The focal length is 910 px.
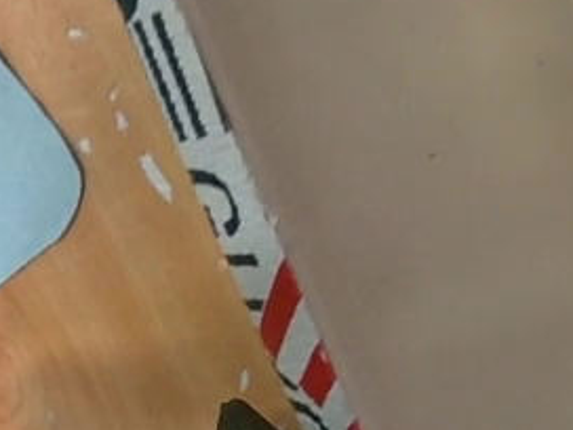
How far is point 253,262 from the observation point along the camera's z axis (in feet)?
0.323

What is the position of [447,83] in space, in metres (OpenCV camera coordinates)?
(0.023, -0.019, 0.143)

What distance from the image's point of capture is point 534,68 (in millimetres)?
142

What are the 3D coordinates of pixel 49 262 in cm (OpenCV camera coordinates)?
(-4.2, 0.8, 15.6)

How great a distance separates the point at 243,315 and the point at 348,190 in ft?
0.089

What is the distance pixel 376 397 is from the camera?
0.154 meters

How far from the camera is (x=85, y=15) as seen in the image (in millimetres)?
146

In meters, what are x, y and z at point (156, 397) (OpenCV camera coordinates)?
(-0.023, 0.033, 0.159)

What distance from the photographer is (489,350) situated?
0.151 metres

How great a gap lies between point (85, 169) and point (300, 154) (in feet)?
0.118

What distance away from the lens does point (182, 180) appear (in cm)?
15.1

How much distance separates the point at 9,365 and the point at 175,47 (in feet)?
0.291

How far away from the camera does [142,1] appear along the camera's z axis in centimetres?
9.6

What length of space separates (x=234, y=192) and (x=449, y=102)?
57 millimetres

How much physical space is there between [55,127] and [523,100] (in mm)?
73

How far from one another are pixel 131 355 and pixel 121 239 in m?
0.021

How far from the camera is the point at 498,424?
0.154 metres

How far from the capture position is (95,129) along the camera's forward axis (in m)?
0.150
